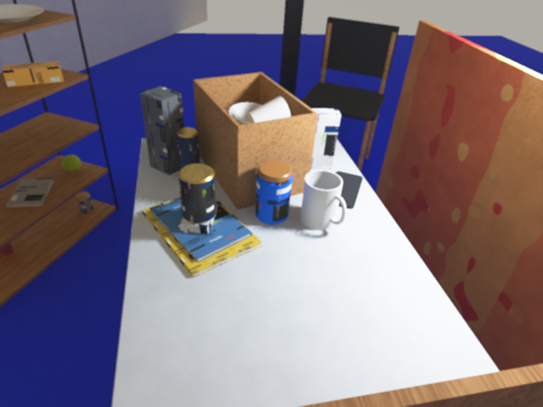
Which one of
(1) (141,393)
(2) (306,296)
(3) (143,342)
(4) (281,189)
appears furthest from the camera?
(4) (281,189)

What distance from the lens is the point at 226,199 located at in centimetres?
101.5

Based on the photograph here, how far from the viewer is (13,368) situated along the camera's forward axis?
1.42 meters

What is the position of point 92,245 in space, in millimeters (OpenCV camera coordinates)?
(-857, 201, 1939)

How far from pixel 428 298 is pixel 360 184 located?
38.9 centimetres

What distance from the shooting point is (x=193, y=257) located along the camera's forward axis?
0.83 metres

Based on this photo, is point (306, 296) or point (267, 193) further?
point (267, 193)

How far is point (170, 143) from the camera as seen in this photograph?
3.419 ft

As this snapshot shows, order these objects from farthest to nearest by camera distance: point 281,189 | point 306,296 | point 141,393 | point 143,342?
point 281,189 → point 306,296 → point 143,342 → point 141,393

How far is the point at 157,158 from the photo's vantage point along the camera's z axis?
1082 millimetres

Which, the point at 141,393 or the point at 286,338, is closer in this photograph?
the point at 141,393

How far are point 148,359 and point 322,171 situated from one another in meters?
0.54

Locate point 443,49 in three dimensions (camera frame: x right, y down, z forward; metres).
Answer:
(0.474, -0.424, 1.114)

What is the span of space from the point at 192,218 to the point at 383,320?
0.43 m

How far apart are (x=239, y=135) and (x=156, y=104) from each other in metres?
0.26

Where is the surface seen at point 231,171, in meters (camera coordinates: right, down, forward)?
(-0.096, -0.076, 0.960)

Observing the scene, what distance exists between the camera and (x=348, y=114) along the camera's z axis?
7.381 feet

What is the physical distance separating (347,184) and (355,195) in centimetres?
5.2

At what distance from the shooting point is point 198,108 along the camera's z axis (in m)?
1.08

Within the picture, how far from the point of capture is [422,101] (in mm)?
1232

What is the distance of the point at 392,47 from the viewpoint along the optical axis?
2.35m

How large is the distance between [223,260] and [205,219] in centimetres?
10.0
